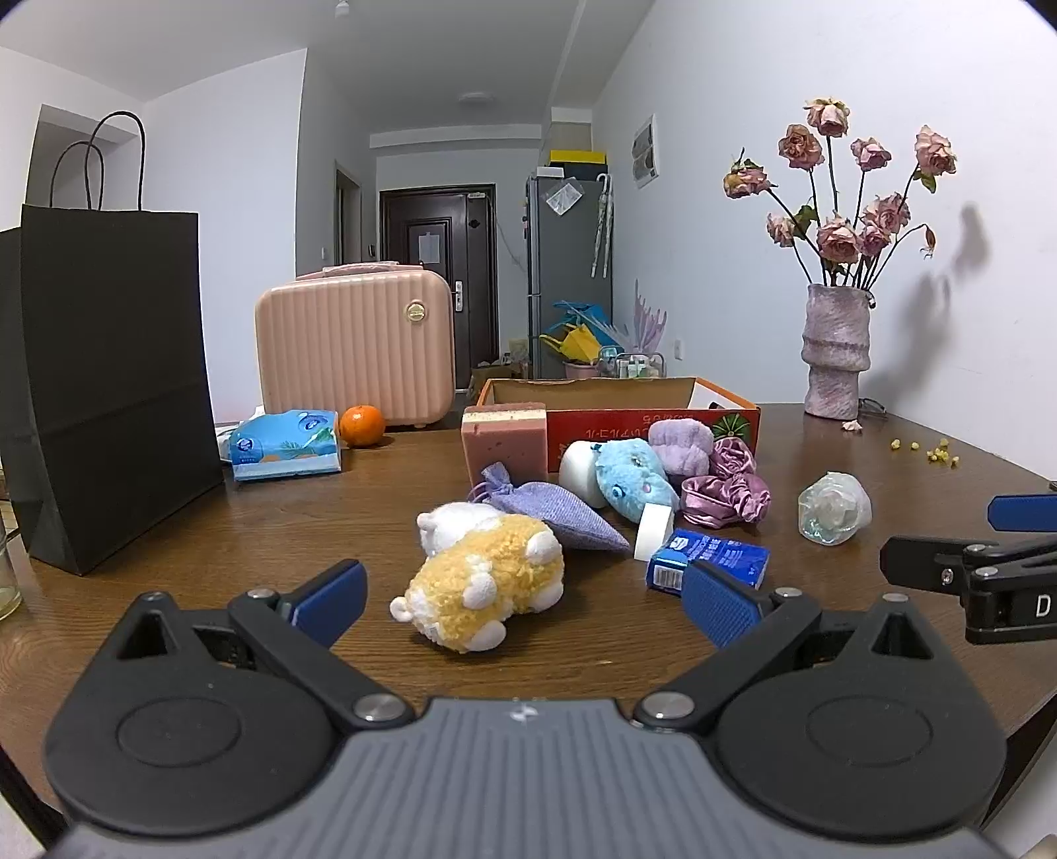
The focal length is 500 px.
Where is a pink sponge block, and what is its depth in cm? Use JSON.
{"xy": [508, 433], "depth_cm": 40.0}
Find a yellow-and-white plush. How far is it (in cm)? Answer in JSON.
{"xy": [508, 565], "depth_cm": 27.1}
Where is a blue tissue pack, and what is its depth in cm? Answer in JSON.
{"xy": [291, 443], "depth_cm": 52.0}
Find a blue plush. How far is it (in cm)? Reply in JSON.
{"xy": [629, 472], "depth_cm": 39.4}
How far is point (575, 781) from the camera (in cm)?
4.6
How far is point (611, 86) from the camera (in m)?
2.655
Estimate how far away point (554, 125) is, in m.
3.410
